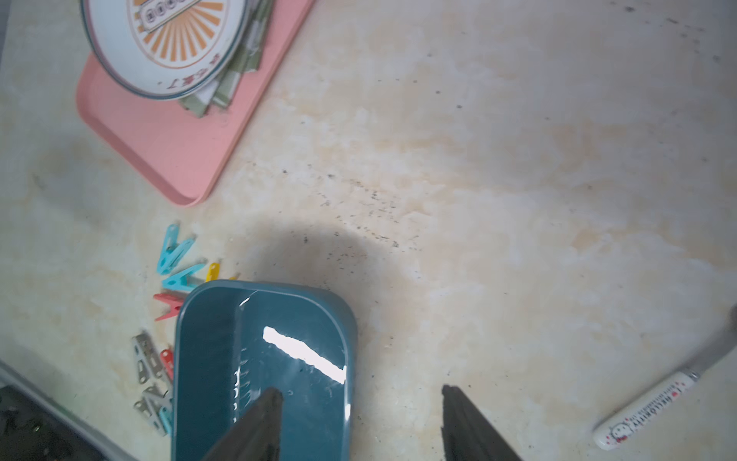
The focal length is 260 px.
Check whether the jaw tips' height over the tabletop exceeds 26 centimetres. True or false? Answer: False
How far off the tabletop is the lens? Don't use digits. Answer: Twenty-five centimetres
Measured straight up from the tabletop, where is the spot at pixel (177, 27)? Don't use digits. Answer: Two centimetres
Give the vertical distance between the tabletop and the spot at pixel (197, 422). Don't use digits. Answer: Five centimetres
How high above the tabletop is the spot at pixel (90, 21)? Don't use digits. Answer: Five centimetres
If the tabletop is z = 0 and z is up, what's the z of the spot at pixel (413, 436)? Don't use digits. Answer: Zero centimetres
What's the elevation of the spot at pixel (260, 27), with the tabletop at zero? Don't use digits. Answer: Two centimetres
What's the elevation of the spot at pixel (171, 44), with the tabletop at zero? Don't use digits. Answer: Two centimetres
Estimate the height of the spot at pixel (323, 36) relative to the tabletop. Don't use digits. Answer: Zero centimetres
